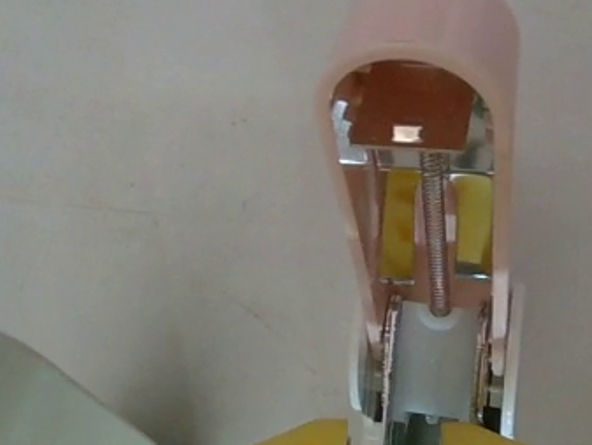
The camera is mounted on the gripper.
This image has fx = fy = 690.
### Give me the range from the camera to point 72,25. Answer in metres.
0.164 m

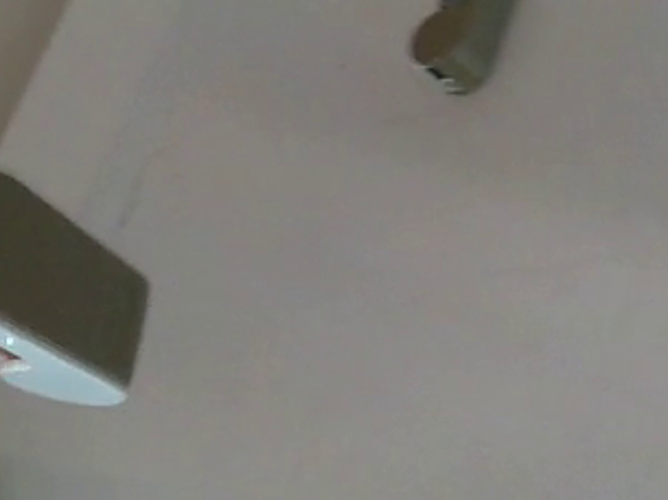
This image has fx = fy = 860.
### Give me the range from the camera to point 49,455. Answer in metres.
0.482 m

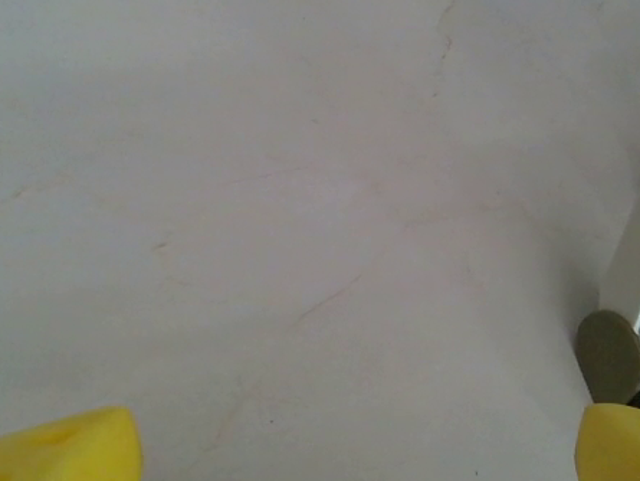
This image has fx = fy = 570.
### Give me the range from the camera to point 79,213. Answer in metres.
0.165 m

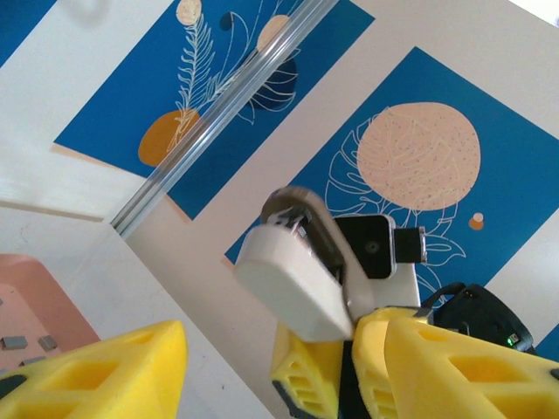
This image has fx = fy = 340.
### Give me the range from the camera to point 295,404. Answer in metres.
0.159 m

